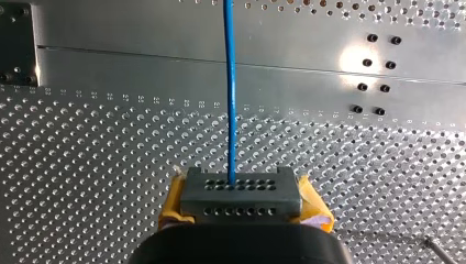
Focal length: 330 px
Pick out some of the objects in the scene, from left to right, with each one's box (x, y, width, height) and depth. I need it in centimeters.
- black metal plate: [0, 2, 37, 84], 41.5 cm
- black bolt: [0, 74, 12, 8], 42.0 cm
- black bolt: [367, 34, 11, 8], 40.8 cm

